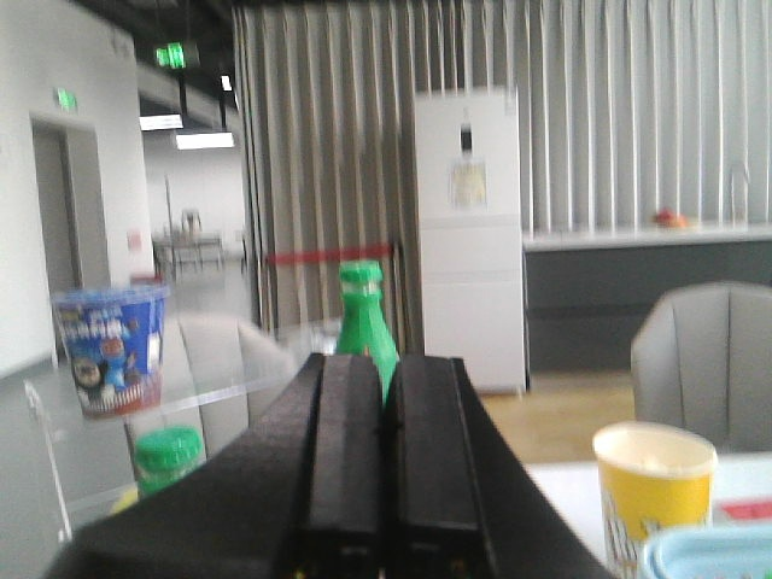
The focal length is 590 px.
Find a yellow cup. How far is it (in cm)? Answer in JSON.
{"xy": [671, 493], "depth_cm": 58.1}
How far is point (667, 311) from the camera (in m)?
1.720
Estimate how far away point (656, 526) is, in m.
0.594
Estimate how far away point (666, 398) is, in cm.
169.6
